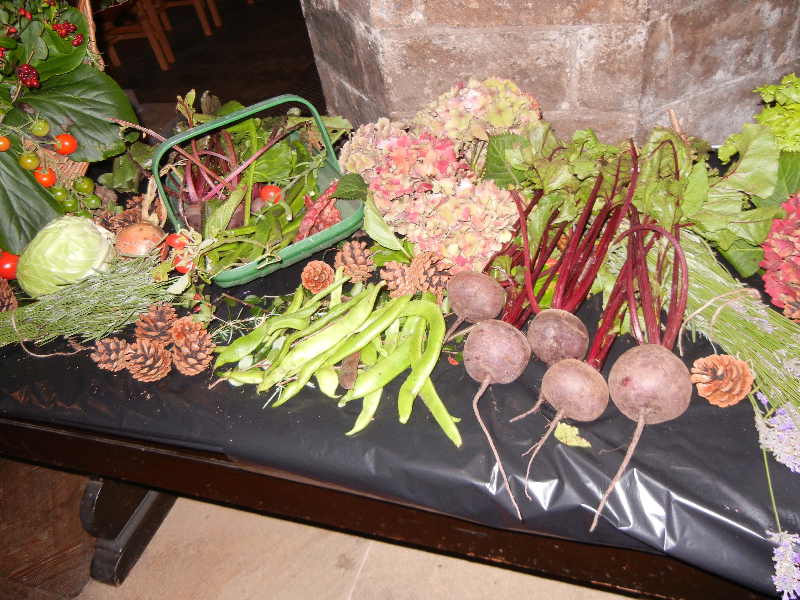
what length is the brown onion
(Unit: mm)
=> The true length of the brown onion, not its pixel size, is 77mm.
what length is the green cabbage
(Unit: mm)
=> The true length of the green cabbage, not its pixel size, is 157mm.
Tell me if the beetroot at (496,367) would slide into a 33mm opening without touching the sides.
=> No.
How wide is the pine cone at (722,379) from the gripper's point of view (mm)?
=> Measured across, the pine cone at (722,379) comes to 55mm.
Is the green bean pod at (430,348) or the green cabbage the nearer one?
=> Of the two, the green bean pod at (430,348) and the green cabbage, the one nearest the camera is the green bean pod.
